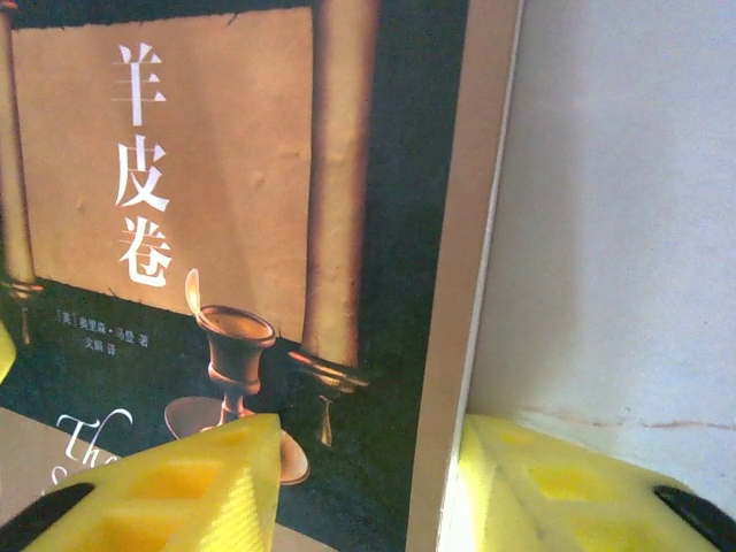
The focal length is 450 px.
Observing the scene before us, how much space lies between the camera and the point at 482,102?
0.064 m

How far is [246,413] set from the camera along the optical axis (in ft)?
0.315

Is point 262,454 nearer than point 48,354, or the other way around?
point 262,454

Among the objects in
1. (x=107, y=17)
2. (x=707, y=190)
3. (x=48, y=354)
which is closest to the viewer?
(x=707, y=190)

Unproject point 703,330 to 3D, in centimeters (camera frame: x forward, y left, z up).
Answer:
(7.3, -5.5, -0.9)

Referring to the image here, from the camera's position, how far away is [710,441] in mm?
76

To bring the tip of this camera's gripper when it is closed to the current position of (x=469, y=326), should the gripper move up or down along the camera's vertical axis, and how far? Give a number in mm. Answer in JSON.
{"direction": "up", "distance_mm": 26}

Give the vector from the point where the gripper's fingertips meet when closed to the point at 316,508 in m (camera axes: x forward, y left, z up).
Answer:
(0.002, 0.012, -0.016)

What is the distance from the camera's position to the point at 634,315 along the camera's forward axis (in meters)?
0.077

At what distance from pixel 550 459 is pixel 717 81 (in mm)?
63

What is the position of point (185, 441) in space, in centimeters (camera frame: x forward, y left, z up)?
(7.8, 3.1, -2.9)

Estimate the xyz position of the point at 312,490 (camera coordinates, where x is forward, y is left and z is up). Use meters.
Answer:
(0.095, 0.011, -0.045)

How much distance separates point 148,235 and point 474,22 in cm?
7.5

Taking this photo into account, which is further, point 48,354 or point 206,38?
point 48,354

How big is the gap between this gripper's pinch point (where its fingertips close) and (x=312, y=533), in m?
0.026

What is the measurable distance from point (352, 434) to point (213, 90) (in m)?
0.070

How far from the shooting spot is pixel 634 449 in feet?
0.264

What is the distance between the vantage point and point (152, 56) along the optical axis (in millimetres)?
88

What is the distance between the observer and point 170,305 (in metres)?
0.098

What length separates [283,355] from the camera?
0.291 feet

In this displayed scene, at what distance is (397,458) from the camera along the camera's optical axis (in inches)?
3.33

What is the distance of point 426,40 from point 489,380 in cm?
6.2

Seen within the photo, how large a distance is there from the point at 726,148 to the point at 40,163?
13.6cm

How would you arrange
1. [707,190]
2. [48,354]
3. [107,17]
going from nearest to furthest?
[707,190], [107,17], [48,354]

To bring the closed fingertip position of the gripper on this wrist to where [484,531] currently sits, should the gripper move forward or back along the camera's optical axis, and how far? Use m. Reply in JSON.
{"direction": "back", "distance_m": 0.020}

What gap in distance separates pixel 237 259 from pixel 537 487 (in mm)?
65
